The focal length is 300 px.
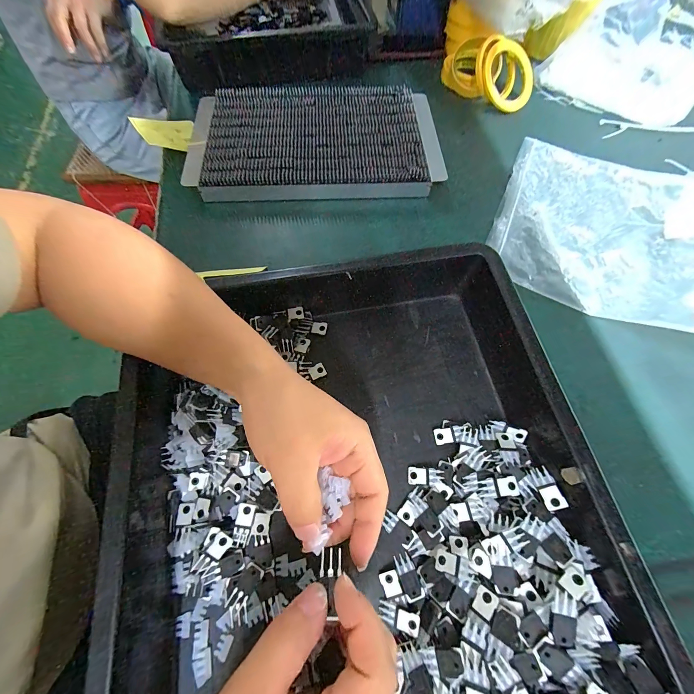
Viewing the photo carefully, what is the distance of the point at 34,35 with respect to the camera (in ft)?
1.887

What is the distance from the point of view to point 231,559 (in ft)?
0.848

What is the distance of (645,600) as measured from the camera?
0.655ft

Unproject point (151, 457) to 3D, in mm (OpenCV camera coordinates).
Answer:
(-180, 102, 279)

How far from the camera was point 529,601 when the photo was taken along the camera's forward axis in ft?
0.736

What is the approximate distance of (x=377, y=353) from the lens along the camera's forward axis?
0.350 metres

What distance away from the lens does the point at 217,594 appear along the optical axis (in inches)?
10.02

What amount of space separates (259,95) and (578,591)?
735 millimetres

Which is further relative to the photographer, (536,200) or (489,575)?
(536,200)

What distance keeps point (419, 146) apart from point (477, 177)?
10.9 centimetres

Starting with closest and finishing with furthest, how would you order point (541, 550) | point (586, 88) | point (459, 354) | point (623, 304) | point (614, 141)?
1. point (541, 550)
2. point (459, 354)
3. point (623, 304)
4. point (614, 141)
5. point (586, 88)

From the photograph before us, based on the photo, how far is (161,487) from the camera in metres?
0.276

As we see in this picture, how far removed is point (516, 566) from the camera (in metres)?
0.239

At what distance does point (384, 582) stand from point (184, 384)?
25.3 centimetres

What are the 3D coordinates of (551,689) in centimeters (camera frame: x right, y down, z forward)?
(13.4, 22.5, 19.9)

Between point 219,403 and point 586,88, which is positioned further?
point 586,88

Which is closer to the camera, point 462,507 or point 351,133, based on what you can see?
point 462,507

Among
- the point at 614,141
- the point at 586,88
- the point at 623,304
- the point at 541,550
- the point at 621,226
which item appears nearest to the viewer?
the point at 541,550

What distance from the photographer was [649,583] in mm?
207

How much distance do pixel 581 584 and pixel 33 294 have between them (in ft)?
1.517

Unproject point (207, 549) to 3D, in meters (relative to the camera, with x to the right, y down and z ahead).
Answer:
(-0.116, 0.168, 0.252)

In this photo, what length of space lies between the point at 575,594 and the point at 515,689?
72 mm

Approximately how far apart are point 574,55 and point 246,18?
640 millimetres
